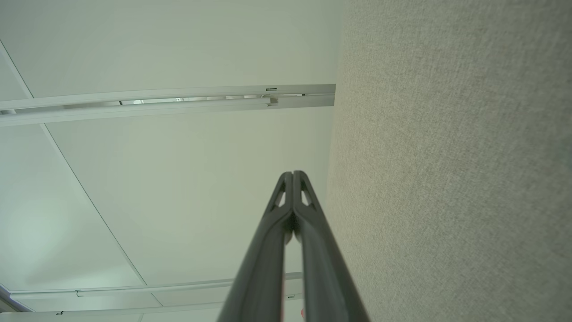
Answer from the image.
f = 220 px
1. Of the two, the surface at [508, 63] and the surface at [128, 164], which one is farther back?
surface at [128, 164]
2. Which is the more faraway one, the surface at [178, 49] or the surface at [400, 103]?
surface at [178, 49]
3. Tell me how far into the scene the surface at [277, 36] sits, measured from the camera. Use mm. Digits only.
517
